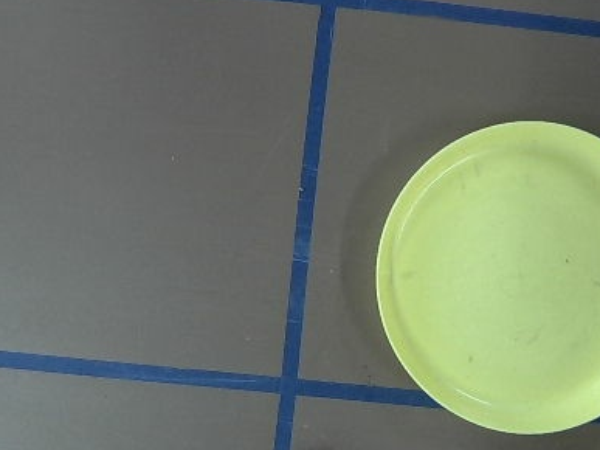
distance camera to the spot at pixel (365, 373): 43.4 cm
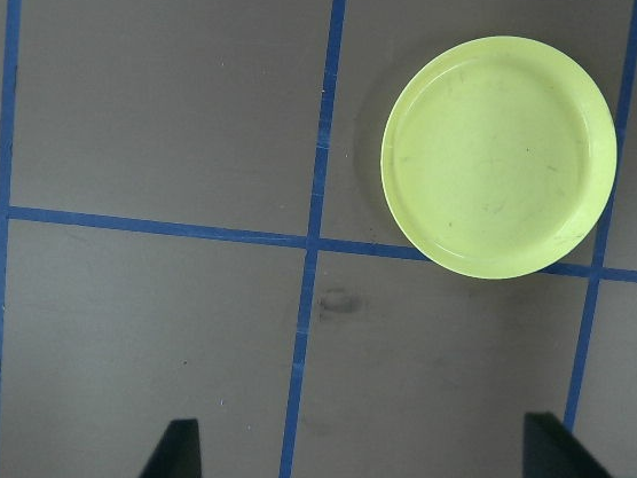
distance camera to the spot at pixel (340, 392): 44.4 cm
